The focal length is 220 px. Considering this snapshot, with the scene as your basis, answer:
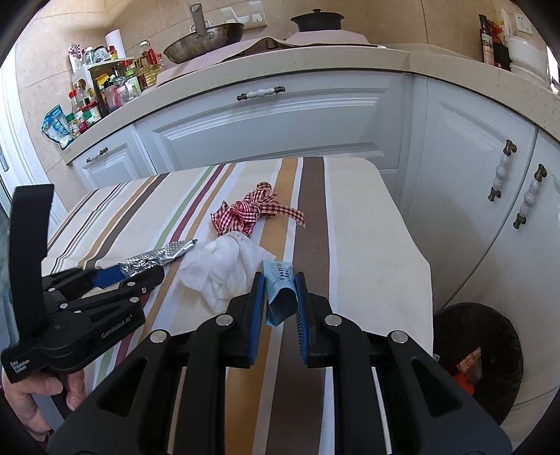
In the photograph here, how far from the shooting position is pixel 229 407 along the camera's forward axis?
0.313 ft

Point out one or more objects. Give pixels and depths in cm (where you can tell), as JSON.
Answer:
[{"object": "countertop", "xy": [315, 60], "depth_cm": 38.9}, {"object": "wadded white tissue", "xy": [224, 270], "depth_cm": 14.8}, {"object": "light blue tube", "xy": [280, 294], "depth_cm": 10.6}, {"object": "black trash bin", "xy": [480, 350]}]

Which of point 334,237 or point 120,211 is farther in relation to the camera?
point 120,211

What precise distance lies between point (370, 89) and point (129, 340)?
662 millimetres

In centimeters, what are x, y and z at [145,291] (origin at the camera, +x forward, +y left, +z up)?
(14.5, 11.0, -5.4)

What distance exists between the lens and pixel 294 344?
0.407 ft

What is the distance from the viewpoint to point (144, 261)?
0.175 meters

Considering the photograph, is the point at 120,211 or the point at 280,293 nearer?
the point at 280,293

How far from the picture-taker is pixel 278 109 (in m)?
0.494

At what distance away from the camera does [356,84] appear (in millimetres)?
438

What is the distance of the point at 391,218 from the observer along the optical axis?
192mm

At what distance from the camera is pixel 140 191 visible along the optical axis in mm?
344

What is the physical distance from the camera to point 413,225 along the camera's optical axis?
2.043ft

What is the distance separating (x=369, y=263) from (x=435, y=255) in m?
0.507

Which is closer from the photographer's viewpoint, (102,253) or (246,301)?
(246,301)

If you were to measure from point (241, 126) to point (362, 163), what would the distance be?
37.2 centimetres

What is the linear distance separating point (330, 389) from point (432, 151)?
1.903ft

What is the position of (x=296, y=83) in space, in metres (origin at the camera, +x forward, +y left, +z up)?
(0.445, -0.042, 0.348)
